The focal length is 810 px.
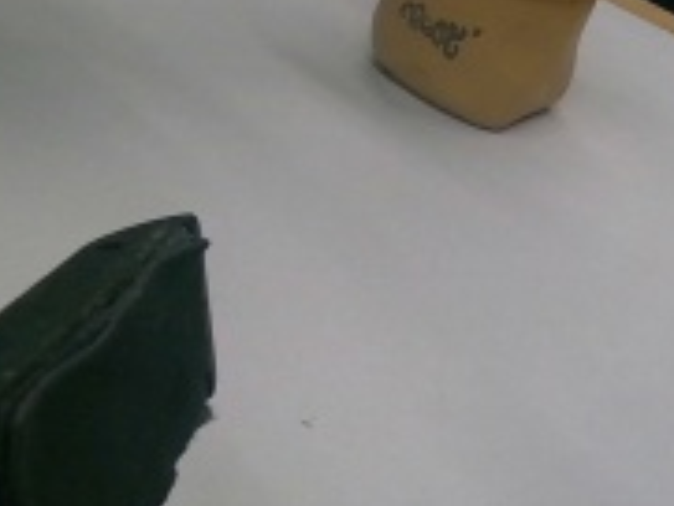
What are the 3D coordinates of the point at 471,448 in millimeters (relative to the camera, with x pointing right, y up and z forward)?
(32, -46, 193)

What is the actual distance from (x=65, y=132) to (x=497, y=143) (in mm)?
150

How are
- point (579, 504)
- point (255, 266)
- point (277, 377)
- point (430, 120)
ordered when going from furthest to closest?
point (430, 120) → point (255, 266) → point (277, 377) → point (579, 504)

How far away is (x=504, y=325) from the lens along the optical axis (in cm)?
22.7

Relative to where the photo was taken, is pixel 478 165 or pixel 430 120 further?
pixel 430 120

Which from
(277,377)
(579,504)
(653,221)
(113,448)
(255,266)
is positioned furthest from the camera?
(653,221)

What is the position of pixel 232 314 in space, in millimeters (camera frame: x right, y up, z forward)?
(-25, -15, 218)

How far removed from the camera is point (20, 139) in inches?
10.44

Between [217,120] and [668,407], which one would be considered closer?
[668,407]

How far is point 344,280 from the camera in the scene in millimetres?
234

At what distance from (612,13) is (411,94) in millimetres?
195

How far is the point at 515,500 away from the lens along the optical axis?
0.18 m

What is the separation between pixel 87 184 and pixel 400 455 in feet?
0.41

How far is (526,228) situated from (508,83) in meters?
0.07

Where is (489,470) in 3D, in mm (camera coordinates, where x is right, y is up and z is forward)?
(36, -51, 188)

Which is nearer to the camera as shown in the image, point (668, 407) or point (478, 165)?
point (668, 407)

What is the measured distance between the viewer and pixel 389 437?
19.2 centimetres

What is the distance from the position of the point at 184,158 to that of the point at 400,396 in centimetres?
11.3

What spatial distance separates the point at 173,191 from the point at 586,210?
0.14 metres

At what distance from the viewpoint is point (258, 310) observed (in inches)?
8.67

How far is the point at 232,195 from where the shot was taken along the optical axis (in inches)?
10.15

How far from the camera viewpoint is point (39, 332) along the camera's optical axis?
0.236 feet

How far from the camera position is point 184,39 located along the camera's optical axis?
33.4cm
